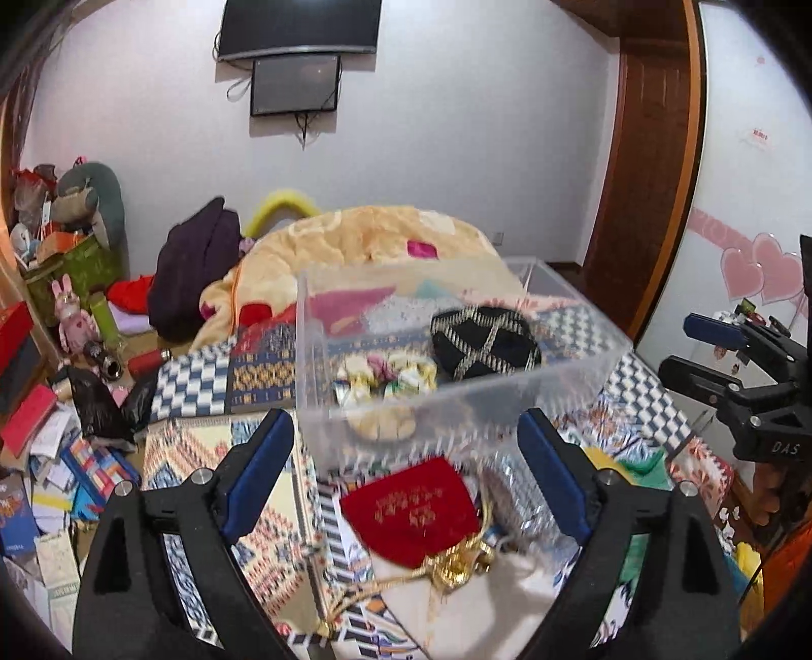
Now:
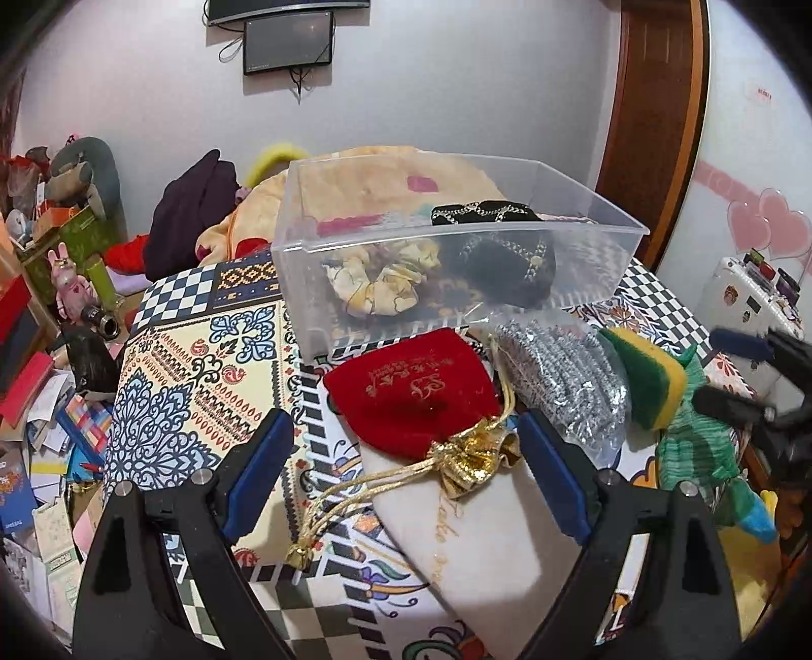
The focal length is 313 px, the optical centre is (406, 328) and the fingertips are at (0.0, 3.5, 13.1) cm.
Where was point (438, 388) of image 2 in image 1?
[430, 519]
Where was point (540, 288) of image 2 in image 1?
[526, 399]
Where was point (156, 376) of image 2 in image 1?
[183, 471]
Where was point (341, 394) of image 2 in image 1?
[354, 516]
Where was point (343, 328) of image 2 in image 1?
[351, 445]
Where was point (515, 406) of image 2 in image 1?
[493, 521]
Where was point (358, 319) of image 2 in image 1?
[365, 440]
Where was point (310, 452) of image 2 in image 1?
[330, 553]
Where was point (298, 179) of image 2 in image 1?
[308, 284]
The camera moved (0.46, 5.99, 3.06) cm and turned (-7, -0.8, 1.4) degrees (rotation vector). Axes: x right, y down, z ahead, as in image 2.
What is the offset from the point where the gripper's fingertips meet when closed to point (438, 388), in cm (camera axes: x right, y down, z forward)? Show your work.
Match in image 1: (430, 519)
Lens distortion: too large to triangulate
Estimated depth ≈ 12.7 cm
Right of the camera = (x − centre x) × depth ÷ focal length = (438 − 406) × 12.7 ÷ 313 = 1.3 cm
Down from the camera = (y − centre y) × depth ÷ focal length = (388 − 328) × 12.7 ÷ 313 = 2.4 cm
From the fingertips = (right, down, depth) − fingertips = (1.3, 2.4, 12.7) − (0.0, 3.5, 13.1) = (1.3, -1.1, -0.4) cm
If I closed now, would that point be between the fingertips? maybe
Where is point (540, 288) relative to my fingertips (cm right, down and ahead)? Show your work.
Match in image 1: (526, 399)
Lens distortion: too large to triangulate
Estimated depth ≈ 19.1 cm
Right of the camera ≈ 8.7 cm
Down from the camera ≈ -2.6 cm
From the fingertips = (right, down, depth) − fingertips = (8.7, -2.6, 19.1) − (0.0, 3.5, 13.1) = (8.7, -6.1, 6.0) cm
If I closed now, would that point be between the fingertips? no
